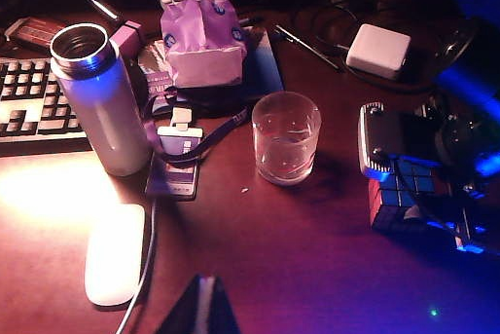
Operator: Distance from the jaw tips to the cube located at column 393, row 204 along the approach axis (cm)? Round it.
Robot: 29
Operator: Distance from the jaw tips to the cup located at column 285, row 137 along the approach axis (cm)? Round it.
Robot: 38
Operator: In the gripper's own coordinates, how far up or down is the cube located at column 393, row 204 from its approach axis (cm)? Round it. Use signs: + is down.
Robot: 23
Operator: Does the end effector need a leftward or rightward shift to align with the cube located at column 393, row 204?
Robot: right
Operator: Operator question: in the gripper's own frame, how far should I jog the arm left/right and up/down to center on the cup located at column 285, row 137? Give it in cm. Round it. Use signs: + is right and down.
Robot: 5, 21
